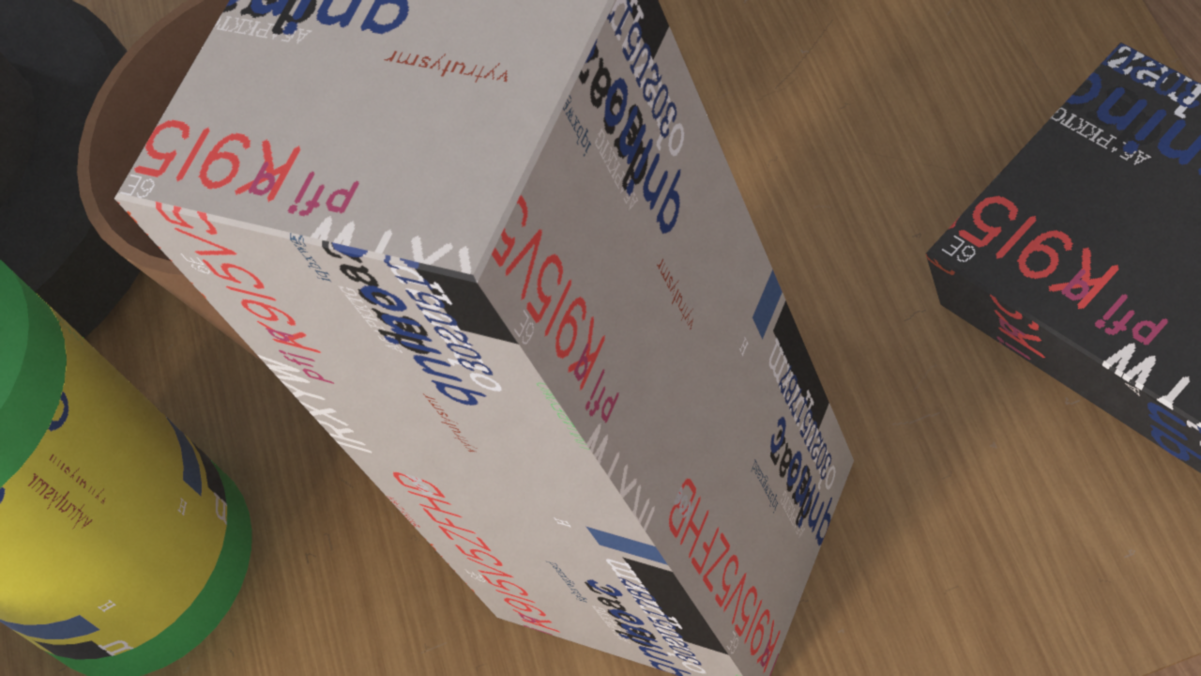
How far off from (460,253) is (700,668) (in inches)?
7.06

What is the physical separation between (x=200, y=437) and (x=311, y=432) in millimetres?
34

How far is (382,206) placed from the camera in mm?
305

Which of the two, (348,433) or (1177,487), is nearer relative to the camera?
(348,433)

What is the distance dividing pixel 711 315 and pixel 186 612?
0.190m

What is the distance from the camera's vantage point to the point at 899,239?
50.3 cm

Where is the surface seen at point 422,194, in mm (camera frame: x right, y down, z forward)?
(-28, -23, 304)

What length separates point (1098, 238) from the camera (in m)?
0.455

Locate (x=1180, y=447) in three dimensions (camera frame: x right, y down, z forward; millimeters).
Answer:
(133, 25, 443)

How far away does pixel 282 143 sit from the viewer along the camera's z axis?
319 mm

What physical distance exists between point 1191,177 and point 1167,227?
0.048 feet

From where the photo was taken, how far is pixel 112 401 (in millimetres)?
456

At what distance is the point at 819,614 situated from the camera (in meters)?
0.458

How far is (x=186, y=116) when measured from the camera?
1.077 feet

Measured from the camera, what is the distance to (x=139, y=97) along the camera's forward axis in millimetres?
464

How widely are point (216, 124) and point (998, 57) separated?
26.5cm

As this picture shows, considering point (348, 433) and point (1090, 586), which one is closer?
point (348, 433)

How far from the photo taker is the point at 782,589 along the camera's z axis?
44.7 centimetres

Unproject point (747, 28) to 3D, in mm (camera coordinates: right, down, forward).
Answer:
(42, -89, 553)

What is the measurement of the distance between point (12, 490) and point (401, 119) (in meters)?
0.168

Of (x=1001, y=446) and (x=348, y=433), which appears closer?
(x=348, y=433)
